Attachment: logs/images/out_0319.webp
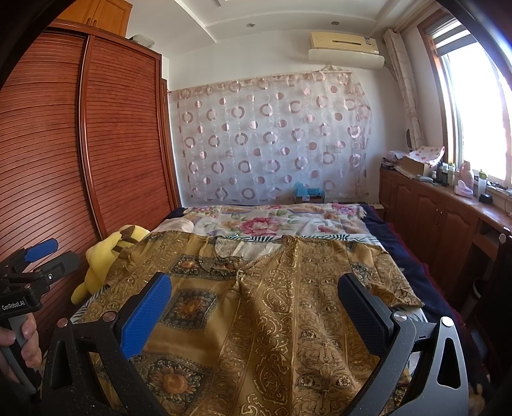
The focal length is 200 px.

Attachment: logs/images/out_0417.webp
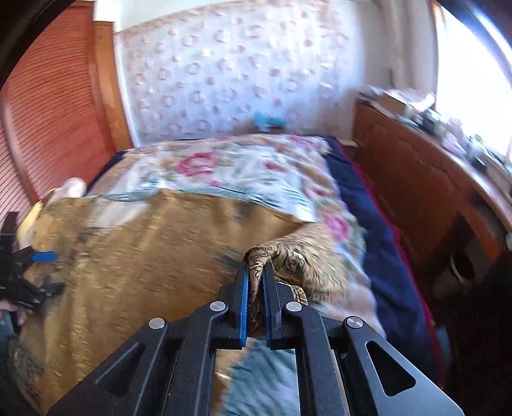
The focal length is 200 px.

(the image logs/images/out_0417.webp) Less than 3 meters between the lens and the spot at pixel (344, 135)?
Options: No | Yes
Yes
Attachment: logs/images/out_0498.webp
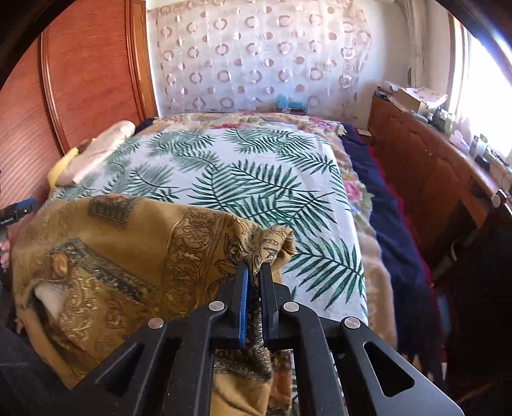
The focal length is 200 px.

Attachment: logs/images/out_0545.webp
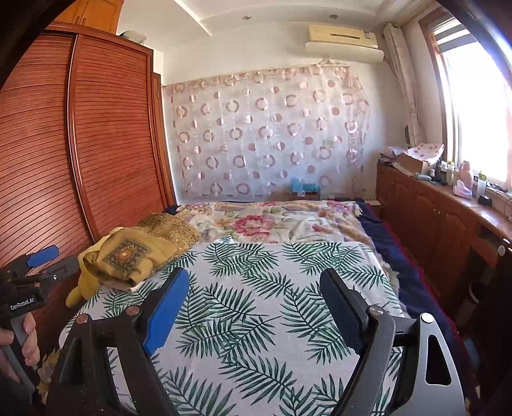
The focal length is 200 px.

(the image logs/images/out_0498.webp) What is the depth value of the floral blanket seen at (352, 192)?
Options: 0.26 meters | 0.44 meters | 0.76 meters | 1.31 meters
0.76 meters
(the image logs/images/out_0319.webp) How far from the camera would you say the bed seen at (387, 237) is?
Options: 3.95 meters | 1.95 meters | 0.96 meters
0.96 meters
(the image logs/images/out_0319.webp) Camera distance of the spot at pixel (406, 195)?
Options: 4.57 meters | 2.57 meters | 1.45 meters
1.45 meters
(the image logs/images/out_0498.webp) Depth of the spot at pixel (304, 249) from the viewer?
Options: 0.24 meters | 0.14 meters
0.24 meters
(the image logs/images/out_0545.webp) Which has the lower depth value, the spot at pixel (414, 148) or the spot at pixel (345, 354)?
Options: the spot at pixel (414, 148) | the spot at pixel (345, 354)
the spot at pixel (345, 354)
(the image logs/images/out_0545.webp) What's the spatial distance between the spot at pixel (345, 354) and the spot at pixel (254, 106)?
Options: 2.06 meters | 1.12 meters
2.06 meters
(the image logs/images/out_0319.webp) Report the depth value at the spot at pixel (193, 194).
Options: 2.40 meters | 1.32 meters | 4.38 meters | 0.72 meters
2.40 meters
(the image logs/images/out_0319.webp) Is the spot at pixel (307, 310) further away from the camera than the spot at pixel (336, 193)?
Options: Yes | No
No
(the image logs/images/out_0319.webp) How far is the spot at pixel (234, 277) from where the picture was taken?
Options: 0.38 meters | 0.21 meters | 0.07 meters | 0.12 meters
0.38 meters
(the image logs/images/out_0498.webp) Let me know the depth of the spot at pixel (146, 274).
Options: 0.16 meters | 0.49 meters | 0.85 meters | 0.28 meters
0.16 meters
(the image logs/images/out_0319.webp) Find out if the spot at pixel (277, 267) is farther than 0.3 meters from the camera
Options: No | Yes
Yes
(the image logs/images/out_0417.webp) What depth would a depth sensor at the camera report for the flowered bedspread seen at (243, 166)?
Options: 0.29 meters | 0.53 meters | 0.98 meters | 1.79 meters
0.98 meters
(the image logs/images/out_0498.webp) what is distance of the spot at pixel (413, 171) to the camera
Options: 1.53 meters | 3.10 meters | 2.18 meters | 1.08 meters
1.08 meters
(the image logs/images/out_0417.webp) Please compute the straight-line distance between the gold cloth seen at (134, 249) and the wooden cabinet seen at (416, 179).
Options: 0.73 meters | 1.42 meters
1.42 meters
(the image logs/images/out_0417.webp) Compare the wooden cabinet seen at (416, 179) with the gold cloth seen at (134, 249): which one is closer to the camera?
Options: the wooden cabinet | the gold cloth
the gold cloth
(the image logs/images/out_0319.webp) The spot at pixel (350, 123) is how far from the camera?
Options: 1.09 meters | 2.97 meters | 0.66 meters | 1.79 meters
1.79 meters
